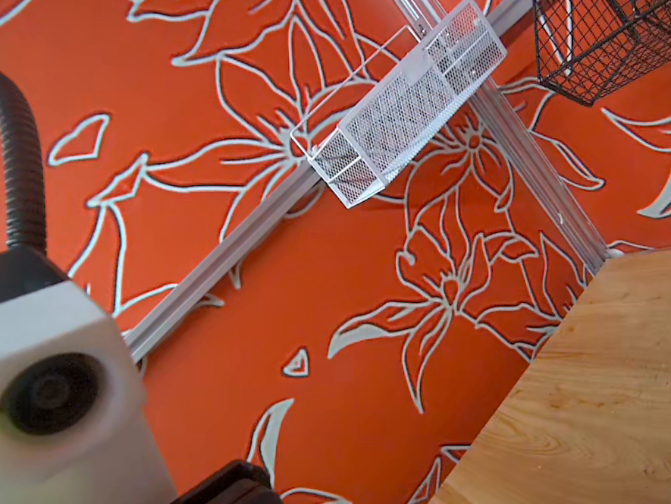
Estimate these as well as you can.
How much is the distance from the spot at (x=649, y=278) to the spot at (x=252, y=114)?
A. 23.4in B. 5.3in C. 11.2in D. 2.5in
A
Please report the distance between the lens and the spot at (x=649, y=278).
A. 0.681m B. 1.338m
A
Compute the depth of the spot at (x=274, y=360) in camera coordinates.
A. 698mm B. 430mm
A
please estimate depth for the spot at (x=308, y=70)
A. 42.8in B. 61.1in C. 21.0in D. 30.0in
D
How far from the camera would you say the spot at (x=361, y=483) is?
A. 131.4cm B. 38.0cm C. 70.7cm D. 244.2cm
C
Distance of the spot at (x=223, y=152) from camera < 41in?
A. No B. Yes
B
